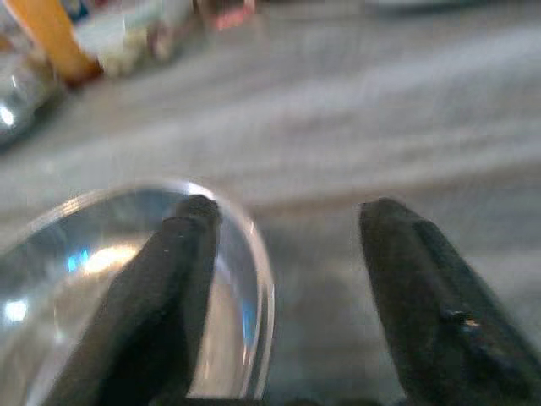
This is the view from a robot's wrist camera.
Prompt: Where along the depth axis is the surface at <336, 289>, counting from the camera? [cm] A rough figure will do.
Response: about 12cm

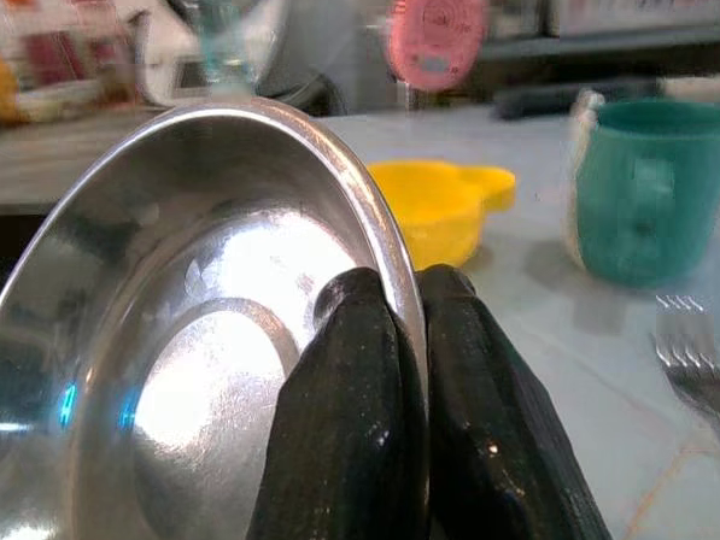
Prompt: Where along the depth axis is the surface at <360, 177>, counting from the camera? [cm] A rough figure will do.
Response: about 9cm

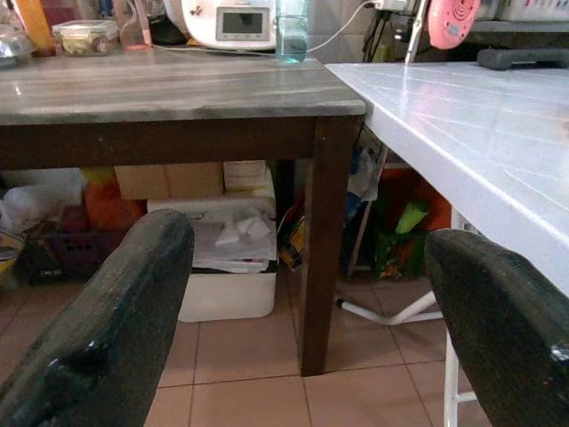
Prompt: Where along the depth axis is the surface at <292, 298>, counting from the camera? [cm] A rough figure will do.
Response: about 112cm

